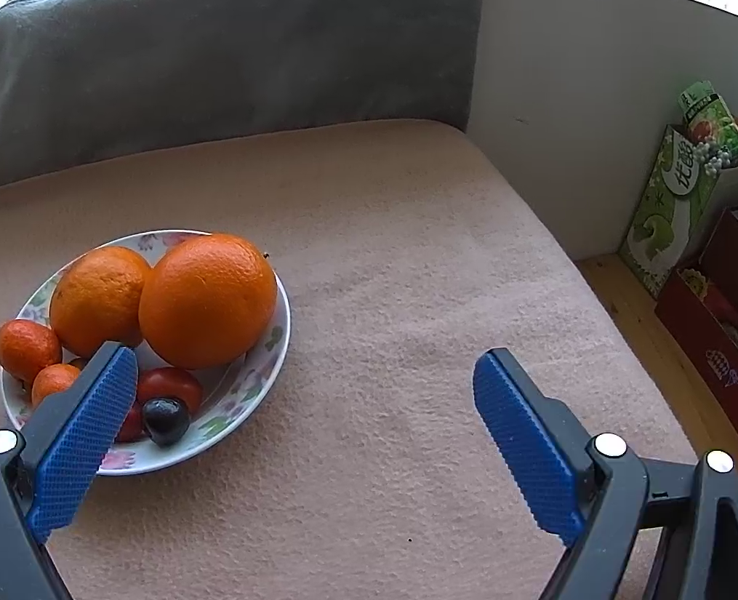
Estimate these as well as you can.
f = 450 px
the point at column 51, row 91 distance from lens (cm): 29.2
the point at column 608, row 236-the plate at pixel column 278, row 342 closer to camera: plate at pixel column 278, row 342
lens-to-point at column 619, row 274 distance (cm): 65.9
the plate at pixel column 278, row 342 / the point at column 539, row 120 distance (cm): 41.4
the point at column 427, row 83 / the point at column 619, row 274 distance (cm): 47.5
